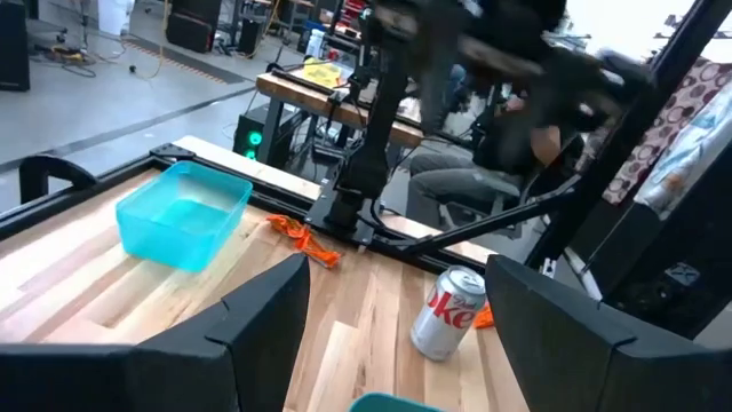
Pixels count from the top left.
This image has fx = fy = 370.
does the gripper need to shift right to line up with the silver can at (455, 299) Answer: Yes.
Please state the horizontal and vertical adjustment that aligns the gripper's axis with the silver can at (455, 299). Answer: Move the gripper 98 millimetres right and 209 millimetres down.
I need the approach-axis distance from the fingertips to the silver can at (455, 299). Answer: 301 millimetres along the approach axis.
